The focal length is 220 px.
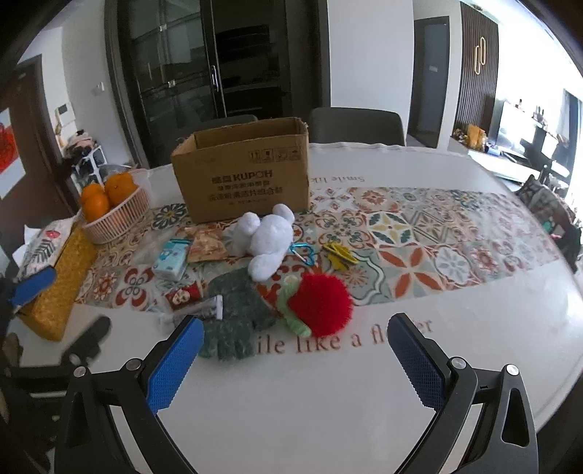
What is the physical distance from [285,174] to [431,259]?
0.936 feet

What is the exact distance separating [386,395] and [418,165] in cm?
62.5

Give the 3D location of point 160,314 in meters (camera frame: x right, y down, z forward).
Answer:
(-0.202, 0.095, 0.285)

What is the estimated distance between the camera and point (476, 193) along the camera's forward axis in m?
0.470

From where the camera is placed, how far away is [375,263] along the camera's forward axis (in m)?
0.331

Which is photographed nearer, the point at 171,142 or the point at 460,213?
the point at 460,213

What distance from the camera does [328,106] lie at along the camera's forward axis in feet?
4.143

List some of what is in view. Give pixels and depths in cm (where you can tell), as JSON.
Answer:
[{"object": "gold packet", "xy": [206, 246], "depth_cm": 34.3}, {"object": "open cardboard box", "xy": [242, 175], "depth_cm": 35.4}, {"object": "woven tissue holder", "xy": [58, 281]}, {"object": "red snack packet", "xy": [184, 295], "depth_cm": 28.7}, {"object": "blue carabiner", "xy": [304, 253], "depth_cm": 35.3}, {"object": "white plush toy", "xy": [268, 239], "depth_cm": 31.0}]

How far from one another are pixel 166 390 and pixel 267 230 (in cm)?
26.4

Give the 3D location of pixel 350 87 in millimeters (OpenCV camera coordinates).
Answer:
(367, -1077, 1157)

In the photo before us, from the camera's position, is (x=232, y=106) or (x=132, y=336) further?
(x=232, y=106)

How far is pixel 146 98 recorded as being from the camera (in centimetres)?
114.6

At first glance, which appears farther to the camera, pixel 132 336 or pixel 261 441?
pixel 132 336

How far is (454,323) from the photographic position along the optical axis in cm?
24.6

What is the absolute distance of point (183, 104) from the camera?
4.107 feet

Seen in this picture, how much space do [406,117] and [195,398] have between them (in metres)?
1.842

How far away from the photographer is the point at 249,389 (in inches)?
8.50

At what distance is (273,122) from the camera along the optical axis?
418mm
